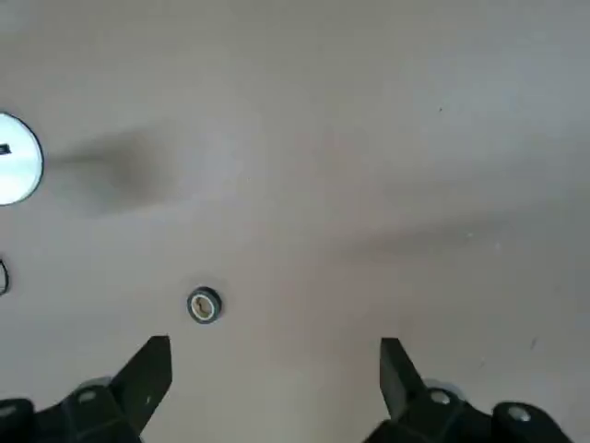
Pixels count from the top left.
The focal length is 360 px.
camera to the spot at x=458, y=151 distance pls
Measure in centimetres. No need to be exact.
52

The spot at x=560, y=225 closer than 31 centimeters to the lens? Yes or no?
No.

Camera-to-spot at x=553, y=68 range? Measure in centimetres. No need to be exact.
50

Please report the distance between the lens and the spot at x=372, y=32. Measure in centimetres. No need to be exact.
50

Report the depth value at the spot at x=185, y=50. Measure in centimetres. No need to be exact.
52

